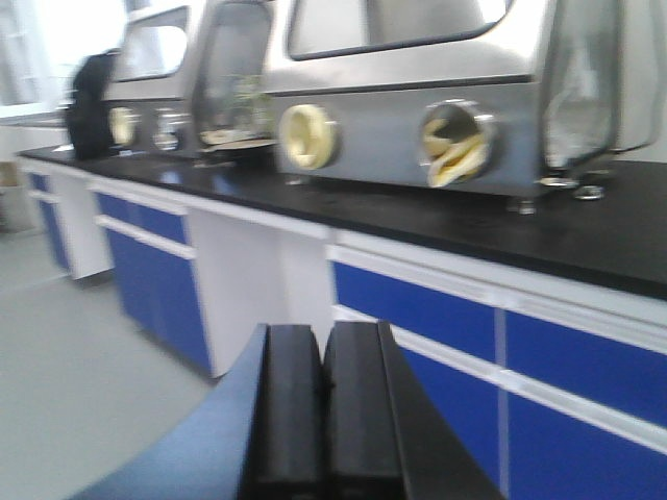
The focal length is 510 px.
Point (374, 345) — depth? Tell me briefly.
Roughly 4.3 inches from the viewpoint.
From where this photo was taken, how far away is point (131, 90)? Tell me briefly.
Maybe 76.0 inches.
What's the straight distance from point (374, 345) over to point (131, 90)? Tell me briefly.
That's roughly 80.0 inches.
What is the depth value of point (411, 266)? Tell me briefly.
Looks like 35.8 inches.
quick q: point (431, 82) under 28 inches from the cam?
No
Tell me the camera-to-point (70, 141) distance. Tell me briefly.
Close to 85.7 inches.
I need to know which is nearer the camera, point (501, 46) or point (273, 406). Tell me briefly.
Point (273, 406) sits closer.
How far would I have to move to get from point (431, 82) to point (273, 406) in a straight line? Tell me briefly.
Just about 36.1 inches.
